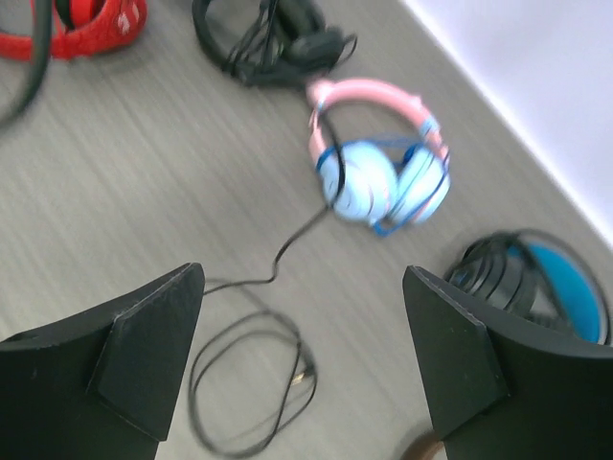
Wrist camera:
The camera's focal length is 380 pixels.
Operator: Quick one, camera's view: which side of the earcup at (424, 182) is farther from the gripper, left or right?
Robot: right
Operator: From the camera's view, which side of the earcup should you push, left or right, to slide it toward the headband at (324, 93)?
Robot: right
